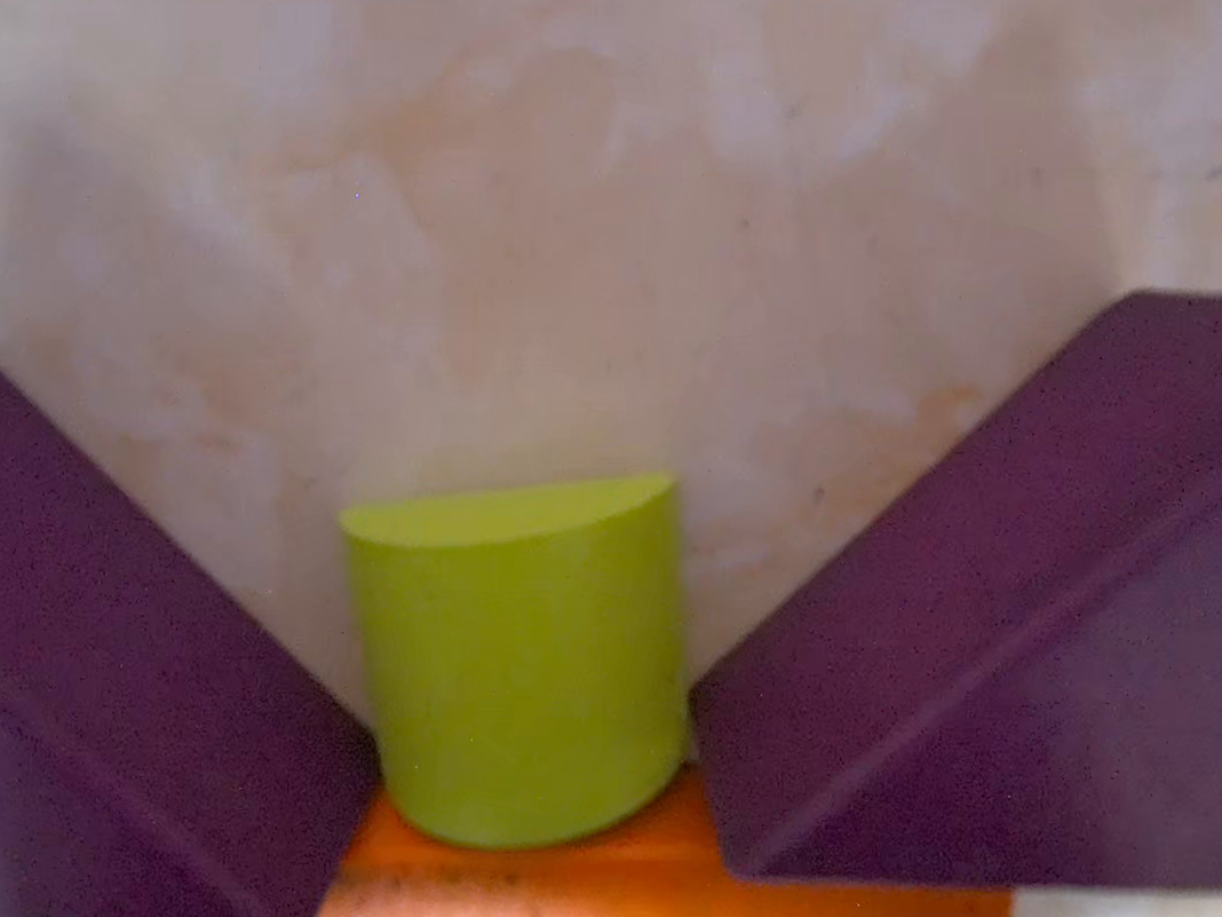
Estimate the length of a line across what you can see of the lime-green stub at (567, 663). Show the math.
True span ≈ 3.1 cm
Endpoints: (367, 683), (683, 652)
Span in pixels = √((683 − 367)² + (683 − 652)²) = 318 px
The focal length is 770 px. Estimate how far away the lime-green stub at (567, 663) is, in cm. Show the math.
Depth = focal length × true span / span in pixels = 770 × 3.1 / 318 = 7.5 cm
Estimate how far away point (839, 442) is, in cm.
8.1
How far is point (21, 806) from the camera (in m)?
0.06
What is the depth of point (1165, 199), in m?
0.07
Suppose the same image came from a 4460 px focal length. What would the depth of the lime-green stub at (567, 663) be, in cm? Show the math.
Depth = focal length × true span / span in pixels = 4460 × 3.1 / 318 = 43.5 cm
